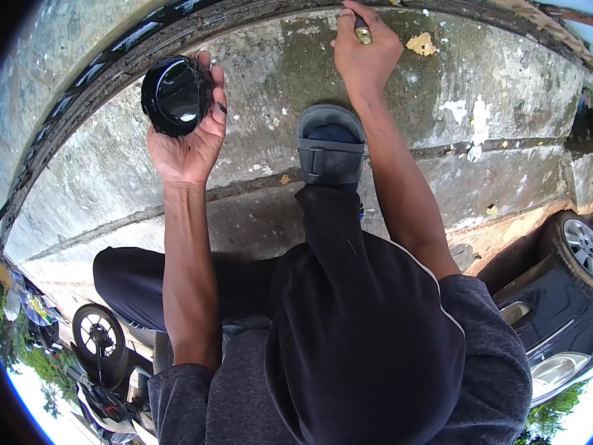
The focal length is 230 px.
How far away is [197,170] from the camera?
0.794 ft

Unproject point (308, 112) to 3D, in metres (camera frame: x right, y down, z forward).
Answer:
(0.016, -0.166, 0.318)

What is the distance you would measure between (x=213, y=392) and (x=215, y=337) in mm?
97

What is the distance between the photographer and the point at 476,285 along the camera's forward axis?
0.664 ft

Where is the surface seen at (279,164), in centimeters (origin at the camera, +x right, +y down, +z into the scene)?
(-3.3, -11.0, 42.5)

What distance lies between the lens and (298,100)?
1.090 feet

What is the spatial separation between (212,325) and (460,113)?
56.6 cm

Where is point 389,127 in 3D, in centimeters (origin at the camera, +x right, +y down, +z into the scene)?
(10.8, -11.2, 23.7)

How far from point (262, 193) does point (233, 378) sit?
1.179 ft

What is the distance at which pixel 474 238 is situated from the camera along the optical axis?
63.6 centimetres

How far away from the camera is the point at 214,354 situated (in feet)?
0.872

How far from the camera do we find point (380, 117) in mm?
229

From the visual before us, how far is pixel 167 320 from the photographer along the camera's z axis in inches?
9.83

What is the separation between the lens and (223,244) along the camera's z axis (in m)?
0.598

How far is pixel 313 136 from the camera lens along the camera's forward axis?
0.347 metres

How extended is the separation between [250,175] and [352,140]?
0.674 feet
